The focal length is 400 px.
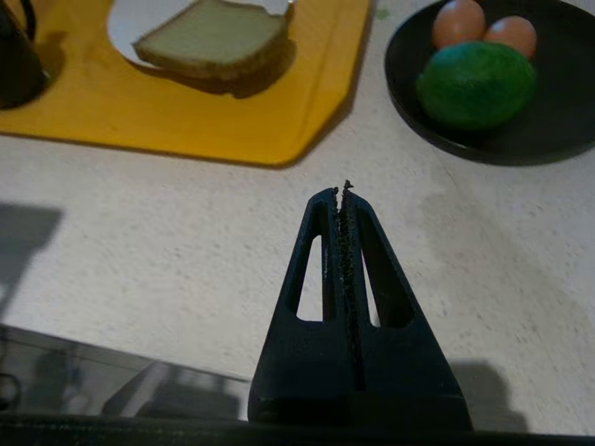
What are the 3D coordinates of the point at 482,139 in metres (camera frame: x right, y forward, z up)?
(0.147, 0.317, 0.067)

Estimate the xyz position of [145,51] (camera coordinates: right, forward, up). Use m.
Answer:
(-0.146, 0.386, 0.166)

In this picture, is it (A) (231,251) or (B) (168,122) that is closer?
(A) (231,251)

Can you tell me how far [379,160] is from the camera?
33.5cm

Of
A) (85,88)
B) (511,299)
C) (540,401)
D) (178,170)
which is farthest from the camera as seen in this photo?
(85,88)

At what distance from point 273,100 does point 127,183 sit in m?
0.153

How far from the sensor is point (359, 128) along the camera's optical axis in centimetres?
35.4

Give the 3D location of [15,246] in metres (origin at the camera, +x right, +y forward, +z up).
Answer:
(-0.240, 0.339, -0.020)

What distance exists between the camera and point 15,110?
416 mm

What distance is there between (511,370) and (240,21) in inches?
14.55

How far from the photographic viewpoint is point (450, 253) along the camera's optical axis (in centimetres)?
29.0

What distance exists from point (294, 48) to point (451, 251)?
260mm

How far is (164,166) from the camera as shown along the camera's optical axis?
35.9 centimetres

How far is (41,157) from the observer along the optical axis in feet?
1.254

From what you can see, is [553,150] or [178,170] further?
[178,170]

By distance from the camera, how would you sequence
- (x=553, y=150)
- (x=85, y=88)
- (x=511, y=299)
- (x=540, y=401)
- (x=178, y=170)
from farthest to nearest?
(x=85, y=88)
(x=178, y=170)
(x=553, y=150)
(x=511, y=299)
(x=540, y=401)

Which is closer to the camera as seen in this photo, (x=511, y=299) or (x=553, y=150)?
(x=511, y=299)

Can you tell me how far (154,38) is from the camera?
1.288ft

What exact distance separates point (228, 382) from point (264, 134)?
0.688ft

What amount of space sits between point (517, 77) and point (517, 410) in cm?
22.2

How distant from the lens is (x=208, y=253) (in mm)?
312

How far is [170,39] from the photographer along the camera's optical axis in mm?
387

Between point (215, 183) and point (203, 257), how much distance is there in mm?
69
